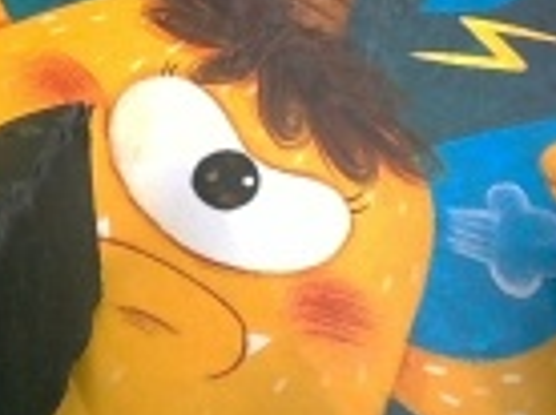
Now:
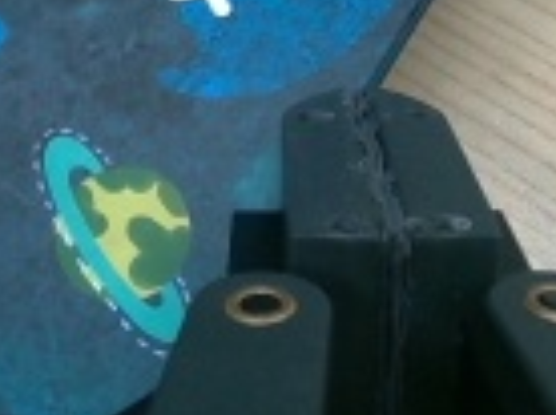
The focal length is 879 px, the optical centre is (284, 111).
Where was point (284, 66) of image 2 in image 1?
out of view
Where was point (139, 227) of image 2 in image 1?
out of view
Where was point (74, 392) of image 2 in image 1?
out of view
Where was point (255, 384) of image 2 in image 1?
on the gripper
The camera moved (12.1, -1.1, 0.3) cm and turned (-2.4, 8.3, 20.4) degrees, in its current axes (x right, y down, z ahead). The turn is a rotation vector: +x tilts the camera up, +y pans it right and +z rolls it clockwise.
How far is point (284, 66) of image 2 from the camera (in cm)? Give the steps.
In image 1: out of view, so can't triangulate
Estimated depth ~ 11.4 cm
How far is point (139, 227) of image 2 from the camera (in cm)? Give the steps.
In image 1: out of view, so can't triangulate
Estimated depth ~ 10.0 cm
